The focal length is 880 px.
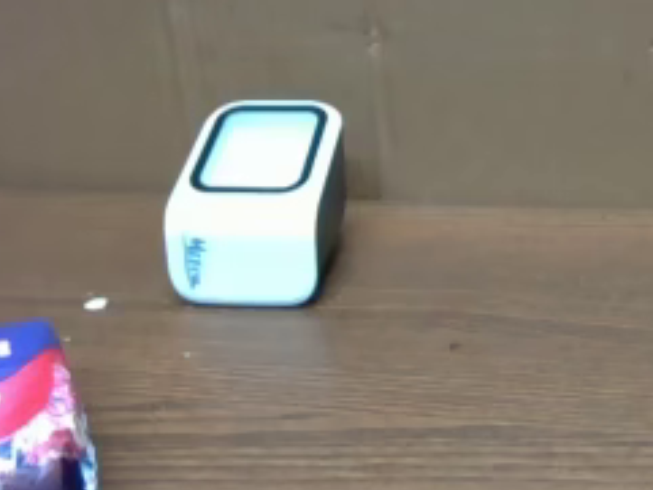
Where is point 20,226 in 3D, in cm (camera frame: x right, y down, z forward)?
(-21.5, -1.4, 67.9)

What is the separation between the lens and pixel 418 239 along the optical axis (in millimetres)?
595

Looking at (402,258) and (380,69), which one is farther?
(380,69)

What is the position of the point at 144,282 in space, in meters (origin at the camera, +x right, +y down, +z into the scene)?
(-0.109, 0.024, 0.576)

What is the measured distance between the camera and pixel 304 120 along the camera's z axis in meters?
0.565

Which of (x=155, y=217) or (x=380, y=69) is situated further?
(x=155, y=217)

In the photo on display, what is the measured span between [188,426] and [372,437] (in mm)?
89

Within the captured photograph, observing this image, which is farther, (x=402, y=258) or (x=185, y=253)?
(x=402, y=258)

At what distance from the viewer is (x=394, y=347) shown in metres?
0.474

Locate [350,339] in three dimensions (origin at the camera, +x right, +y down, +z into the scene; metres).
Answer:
(0.015, 0.052, 0.487)

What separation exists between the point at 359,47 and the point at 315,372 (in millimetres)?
260

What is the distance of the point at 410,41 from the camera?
60.7 cm

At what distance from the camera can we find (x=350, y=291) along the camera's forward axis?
0.540 m

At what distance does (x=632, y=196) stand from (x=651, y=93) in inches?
3.00

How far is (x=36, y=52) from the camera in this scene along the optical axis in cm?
70.5

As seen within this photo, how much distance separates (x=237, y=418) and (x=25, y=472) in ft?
0.379

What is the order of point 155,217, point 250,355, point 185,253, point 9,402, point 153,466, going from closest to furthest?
1. point 9,402
2. point 153,466
3. point 250,355
4. point 185,253
5. point 155,217

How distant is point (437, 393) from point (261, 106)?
239mm

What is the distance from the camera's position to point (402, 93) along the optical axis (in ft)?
2.052

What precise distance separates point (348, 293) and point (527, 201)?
172 millimetres

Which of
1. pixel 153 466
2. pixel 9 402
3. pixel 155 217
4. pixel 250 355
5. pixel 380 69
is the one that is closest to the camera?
pixel 9 402

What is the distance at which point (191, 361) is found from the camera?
0.486 metres

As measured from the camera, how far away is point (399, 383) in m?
0.444
